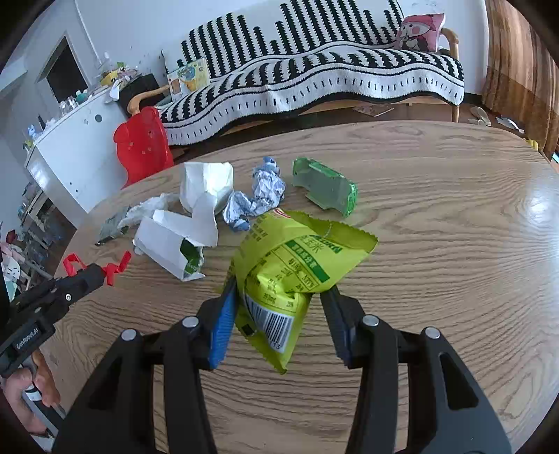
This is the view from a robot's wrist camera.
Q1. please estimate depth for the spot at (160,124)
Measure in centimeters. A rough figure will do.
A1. Around 74cm

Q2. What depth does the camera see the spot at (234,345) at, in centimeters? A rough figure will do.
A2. Around 14cm

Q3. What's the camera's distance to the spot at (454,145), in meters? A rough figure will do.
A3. Around 0.21m

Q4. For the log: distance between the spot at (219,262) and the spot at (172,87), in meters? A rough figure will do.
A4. Around 1.42m

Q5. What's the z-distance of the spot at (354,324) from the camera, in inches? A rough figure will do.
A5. Around 3in

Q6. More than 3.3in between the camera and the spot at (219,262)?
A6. Yes

